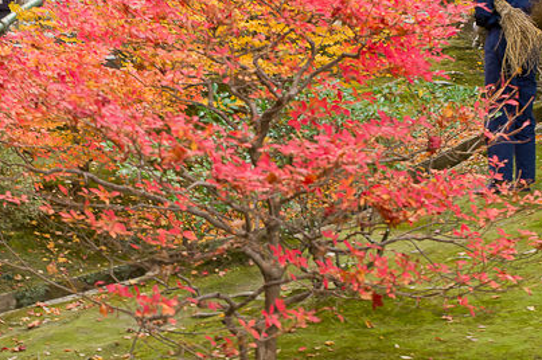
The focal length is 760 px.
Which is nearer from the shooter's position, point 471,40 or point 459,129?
point 459,129

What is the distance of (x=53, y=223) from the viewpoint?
10.5 meters

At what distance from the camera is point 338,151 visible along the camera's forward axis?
383 cm

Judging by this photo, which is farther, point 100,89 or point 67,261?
point 67,261

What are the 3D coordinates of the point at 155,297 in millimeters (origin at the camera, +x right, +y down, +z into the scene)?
(-646, 659, 4233)

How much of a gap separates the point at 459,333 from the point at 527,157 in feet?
10.1

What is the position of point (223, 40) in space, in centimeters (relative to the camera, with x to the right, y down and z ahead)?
(-30, -88, 494)

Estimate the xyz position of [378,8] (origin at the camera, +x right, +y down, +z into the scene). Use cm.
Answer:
(61, -96, 439)

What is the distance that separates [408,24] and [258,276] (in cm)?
519

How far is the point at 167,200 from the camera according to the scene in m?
4.36

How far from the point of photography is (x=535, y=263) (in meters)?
7.22

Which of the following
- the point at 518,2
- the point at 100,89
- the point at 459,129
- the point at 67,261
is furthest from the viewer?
the point at 67,261

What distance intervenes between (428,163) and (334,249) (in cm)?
171

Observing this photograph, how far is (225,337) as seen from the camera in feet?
17.6

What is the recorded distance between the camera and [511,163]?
8663 mm

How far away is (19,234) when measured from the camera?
10.3 metres

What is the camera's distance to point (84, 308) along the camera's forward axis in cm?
858

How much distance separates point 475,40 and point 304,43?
1620 cm

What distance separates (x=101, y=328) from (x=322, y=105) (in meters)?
3.82

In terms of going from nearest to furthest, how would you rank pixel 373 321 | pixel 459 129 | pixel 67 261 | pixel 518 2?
pixel 459 129 < pixel 373 321 < pixel 518 2 < pixel 67 261

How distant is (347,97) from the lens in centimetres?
739

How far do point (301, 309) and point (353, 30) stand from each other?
5.74 ft

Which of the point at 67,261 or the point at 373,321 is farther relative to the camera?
the point at 67,261
